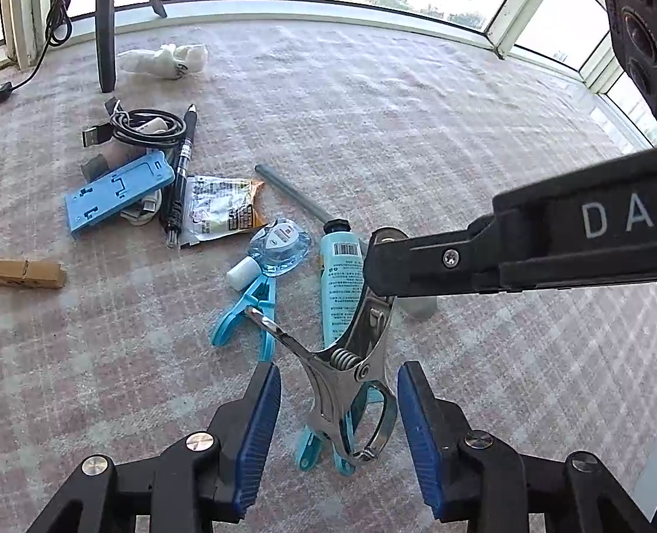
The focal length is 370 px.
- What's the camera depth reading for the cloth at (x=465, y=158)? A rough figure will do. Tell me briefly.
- Close to 36 centimeters.
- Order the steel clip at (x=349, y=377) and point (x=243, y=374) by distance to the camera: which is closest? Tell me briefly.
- Should be the steel clip at (x=349, y=377).
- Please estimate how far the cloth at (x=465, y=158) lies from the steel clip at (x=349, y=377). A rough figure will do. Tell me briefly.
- Best guess: 31 centimeters.
